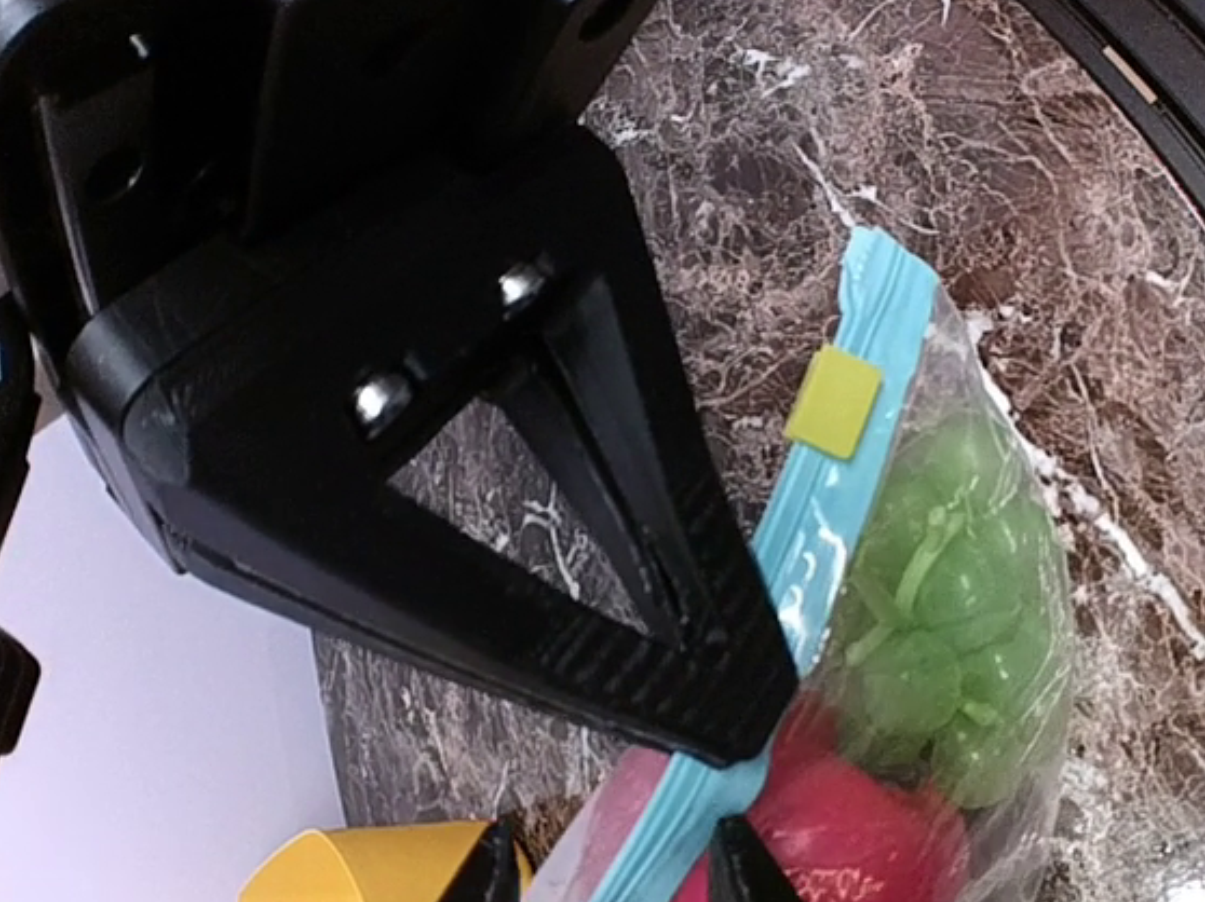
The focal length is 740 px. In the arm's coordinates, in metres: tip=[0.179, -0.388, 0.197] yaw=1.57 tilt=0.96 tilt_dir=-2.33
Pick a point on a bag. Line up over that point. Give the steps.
Bag: pixel (888, 864)
Where the gripper would land: (617, 850)
Offset right in the image ≈ 0.020 m
Offset up in the image ≈ -0.013 m
Image right, in the arm's axes = (cos(yaw), sin(yaw)) = (cos(1.57), sin(1.57)) = (0.001, 1.000)
Image up, in the arm's axes = (-sin(yaw), cos(yaw)) = (-1.000, 0.001)
Move = offset right × image right + offset up × image up = 0.020 × (0.001, 1.000) + (-0.013) × (-1.000, 0.001) = (0.013, 0.020) m
Target = tip + move = (0.179, -0.388) + (0.013, 0.020) = (0.192, -0.368) m
Distance to move = √(0.013² + 0.020²) = 0.024 m
Already lined up (within 0.02 m)? 0.024 ≥ 0.02, so no
